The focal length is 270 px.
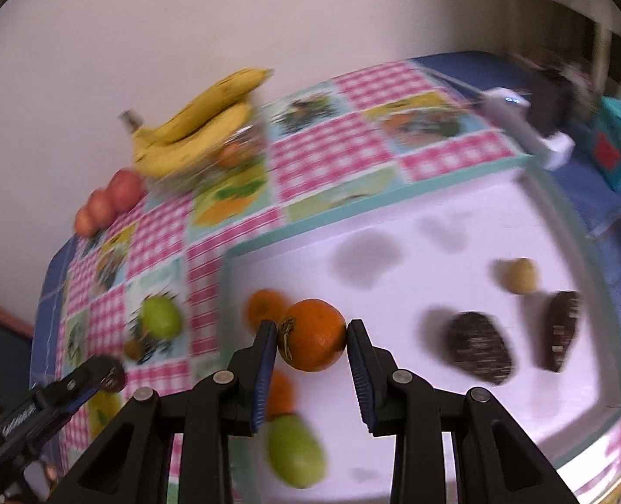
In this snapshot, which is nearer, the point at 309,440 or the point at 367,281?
the point at 309,440

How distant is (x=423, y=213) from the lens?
20.6cm

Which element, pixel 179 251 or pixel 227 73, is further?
pixel 227 73

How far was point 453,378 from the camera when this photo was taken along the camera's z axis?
0.472ft

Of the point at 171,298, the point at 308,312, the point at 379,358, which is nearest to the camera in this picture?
the point at 379,358

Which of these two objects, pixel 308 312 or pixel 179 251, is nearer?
pixel 308 312

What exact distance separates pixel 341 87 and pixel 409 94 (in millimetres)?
107

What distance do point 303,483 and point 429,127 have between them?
0.331m

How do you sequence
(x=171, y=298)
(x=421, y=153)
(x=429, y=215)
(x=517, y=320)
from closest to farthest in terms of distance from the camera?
(x=517, y=320) < (x=429, y=215) < (x=421, y=153) < (x=171, y=298)

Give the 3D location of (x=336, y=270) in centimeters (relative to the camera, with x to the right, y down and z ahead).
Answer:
(2.0, 1.4, 21.0)

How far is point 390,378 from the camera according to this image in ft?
0.239

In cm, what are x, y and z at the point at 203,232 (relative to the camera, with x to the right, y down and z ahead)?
(-12.0, -2.3, 28.2)

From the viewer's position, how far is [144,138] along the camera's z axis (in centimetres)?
29.2

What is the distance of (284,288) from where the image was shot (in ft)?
0.715

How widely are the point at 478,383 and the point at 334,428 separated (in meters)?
0.103

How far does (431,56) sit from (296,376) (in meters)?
0.517

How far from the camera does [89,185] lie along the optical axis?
42.3 centimetres

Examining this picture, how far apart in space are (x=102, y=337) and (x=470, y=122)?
548 millimetres

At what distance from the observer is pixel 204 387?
66 mm

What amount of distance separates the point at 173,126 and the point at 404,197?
29.7 centimetres

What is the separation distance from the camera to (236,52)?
12.32 inches

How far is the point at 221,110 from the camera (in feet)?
0.978

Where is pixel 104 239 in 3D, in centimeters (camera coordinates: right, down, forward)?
(-39.7, -2.7, 40.1)
